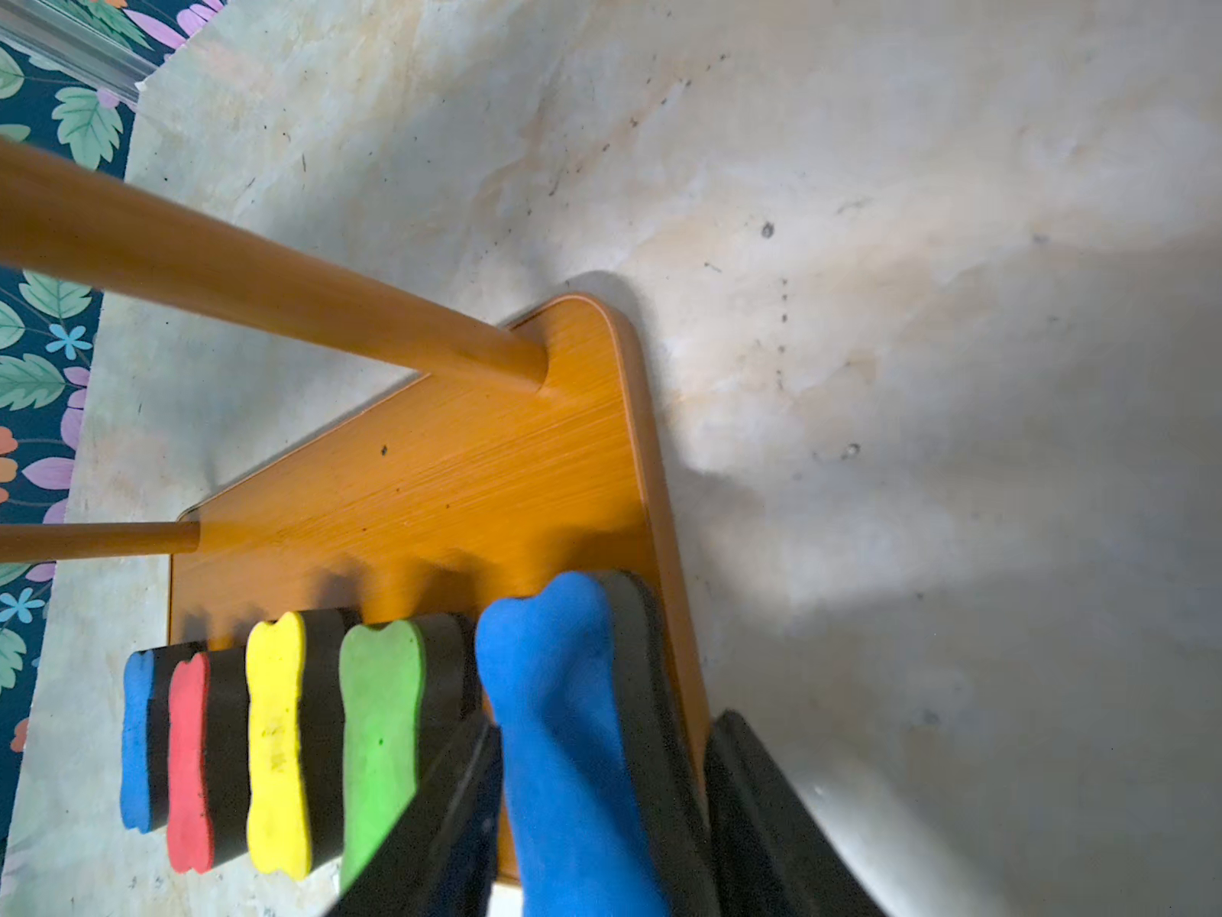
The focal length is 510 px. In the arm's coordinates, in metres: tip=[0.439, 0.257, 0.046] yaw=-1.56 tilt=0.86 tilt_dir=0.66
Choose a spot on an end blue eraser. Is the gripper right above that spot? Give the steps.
End blue eraser: pixel (560, 698)
Spot straight below the gripper: (588, 739)
Error right in the picture ≈ -0.006 m
Error up in the picture ≈ 0.006 m
Picture right, in the arm's axes = (cos(yaw), sin(yaw)) = (cos(-1.56), sin(-1.56)) = (0.011, -1.000)
Picture up, in the arm's axes = (-sin(yaw), cos(yaw)) = (1.000, 0.011)
Move = error right × picture right + error up × picture up = -0.006 × (0.011, -1.000) + 0.006 × (1.000, 0.011) = (0.006, 0.006) m
Goal = tip + move = (0.439, 0.257) + (0.006, 0.006) = (0.445, 0.263) m
Distance to move = √(0.006² + 0.006²) = 0.008 m
Lined up (within 0.02 m)? 0.008 < 0.02, so yes
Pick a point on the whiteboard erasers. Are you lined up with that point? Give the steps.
Whiteboard erasers: pixel (278, 739)
Spot straight below the gripper: (588, 739)
Error right in the picture ≈ -0.123 m
Error up in the picture ≈ -0.025 m
Picture right, in the arm's axes = (cos(yaw), sin(yaw)) = (cos(-1.56), sin(-1.56)) = (0.011, -1.000)
Picture up, in the arm's axes = (-sin(yaw), cos(yaw)) = (1.000, 0.011)
Move = error right × picture right + error up × picture up = -0.123 × (0.011, -1.000) + (-0.025) × (1.000, 0.011) = (-0.026, 0.123) m
Goal = tip + move = (0.439, 0.257) + (-0.026, 0.123) = (0.413, 0.380) m
Distance to move = √((-0.026)² + 0.123²) = 0.126 m
Lined up (within 0.02 m)? 0.126 ≥ 0.02, so no
